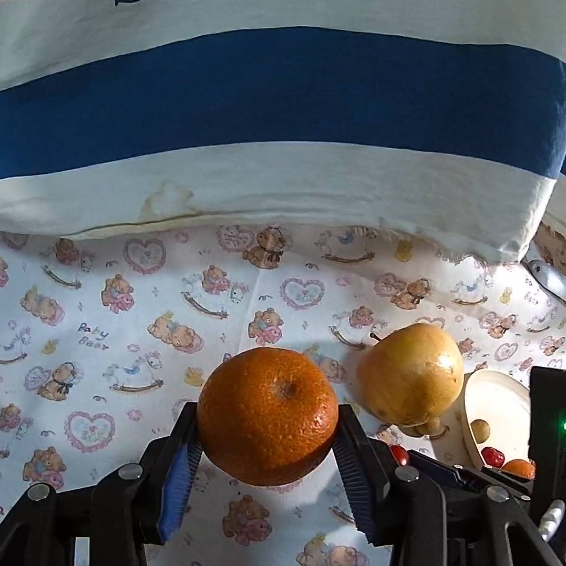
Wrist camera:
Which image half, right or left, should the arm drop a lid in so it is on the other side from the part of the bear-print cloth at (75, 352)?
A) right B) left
A)
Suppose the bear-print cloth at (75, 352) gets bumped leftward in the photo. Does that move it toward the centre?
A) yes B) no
B)
